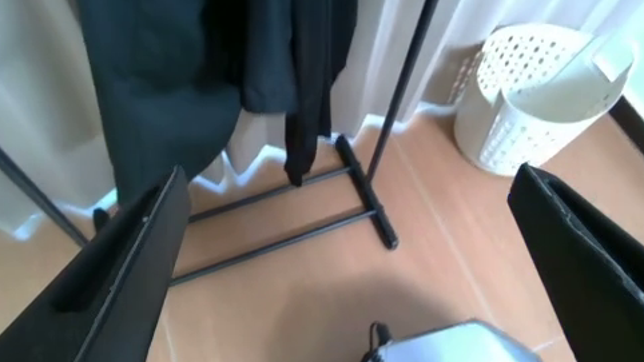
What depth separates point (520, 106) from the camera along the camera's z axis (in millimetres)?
1529

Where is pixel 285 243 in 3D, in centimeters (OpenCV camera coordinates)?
(-10.6, 18.0, 124.4)

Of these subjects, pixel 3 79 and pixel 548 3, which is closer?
pixel 3 79

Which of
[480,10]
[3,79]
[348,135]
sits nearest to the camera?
[3,79]

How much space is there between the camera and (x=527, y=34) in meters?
1.32

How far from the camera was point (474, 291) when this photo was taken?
121.9 cm

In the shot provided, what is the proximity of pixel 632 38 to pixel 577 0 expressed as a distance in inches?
14.76

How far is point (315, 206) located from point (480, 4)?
2.305 ft

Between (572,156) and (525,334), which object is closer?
(525,334)

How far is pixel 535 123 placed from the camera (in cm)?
112.2

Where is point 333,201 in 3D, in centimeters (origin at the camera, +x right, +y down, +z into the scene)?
(3.4, 6.2, 133.1)

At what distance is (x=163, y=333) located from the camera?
110.3 centimetres

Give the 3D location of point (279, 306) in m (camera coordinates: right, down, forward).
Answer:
(-0.114, 0.338, 1.158)

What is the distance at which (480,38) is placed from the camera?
1.25m

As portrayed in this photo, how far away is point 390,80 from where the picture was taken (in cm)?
128.8

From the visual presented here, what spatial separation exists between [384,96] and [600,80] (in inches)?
25.34

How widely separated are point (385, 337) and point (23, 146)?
879 mm

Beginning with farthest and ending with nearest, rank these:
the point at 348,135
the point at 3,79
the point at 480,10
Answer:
the point at 348,135, the point at 480,10, the point at 3,79

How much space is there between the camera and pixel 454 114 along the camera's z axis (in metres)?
1.54

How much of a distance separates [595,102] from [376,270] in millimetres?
826

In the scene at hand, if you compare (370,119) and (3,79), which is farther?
(370,119)

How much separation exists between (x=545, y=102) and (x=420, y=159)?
466mm

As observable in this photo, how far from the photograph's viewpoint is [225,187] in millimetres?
1322
